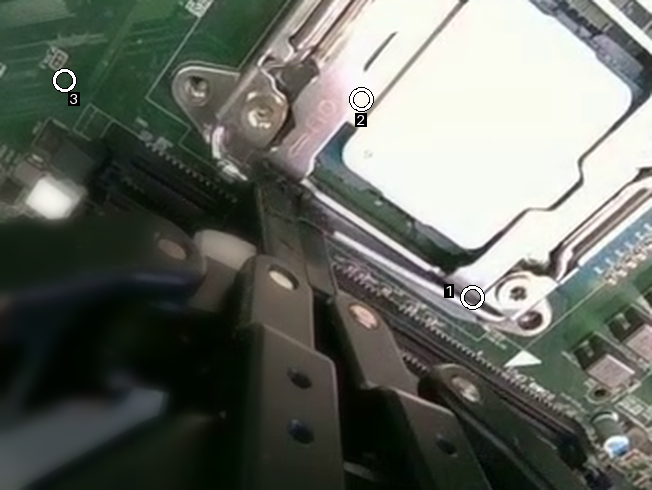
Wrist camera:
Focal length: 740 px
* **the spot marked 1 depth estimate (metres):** 0.17
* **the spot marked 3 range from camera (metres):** 0.14
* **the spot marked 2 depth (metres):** 0.14
